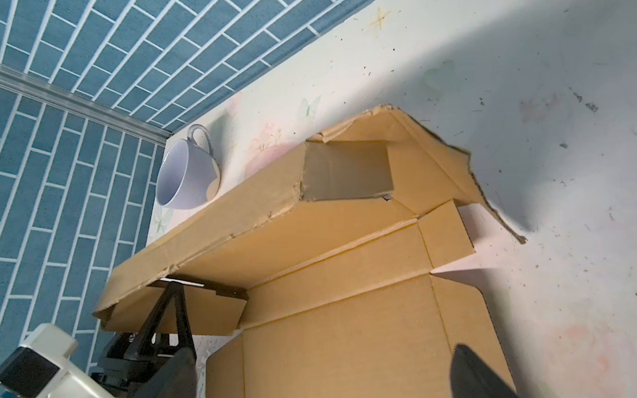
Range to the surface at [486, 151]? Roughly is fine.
29 cm
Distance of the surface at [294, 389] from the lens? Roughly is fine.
35 cm
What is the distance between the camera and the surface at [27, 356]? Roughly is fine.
26 cm
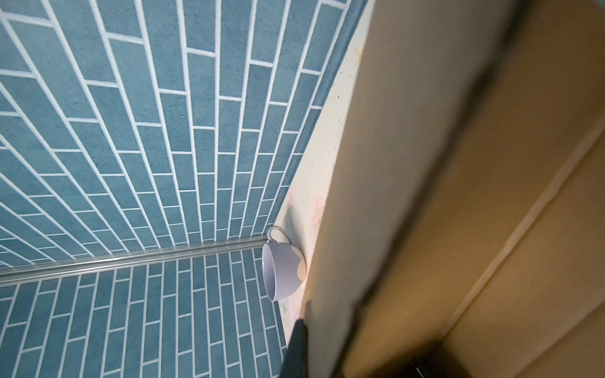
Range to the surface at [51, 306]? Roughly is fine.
61 cm
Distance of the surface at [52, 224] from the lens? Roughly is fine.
52 cm
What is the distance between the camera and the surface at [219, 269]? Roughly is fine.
79 cm
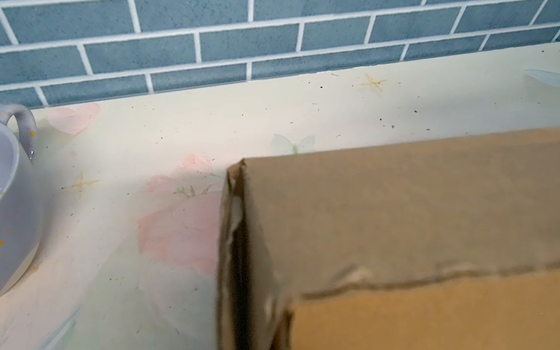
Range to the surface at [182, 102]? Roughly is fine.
36 cm
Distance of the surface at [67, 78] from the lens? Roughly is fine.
36 cm
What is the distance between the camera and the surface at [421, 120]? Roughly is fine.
37 cm
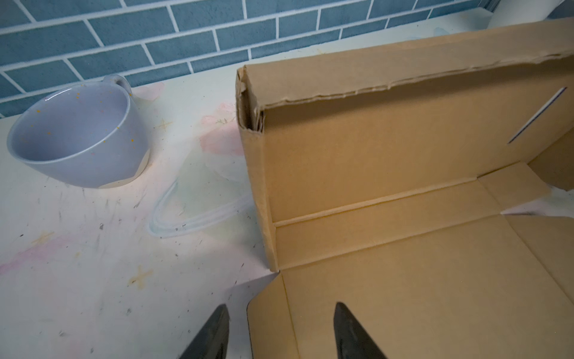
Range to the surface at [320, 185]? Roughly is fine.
20 cm
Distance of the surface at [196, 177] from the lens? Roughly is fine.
28 cm
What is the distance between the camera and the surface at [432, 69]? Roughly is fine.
9 cm
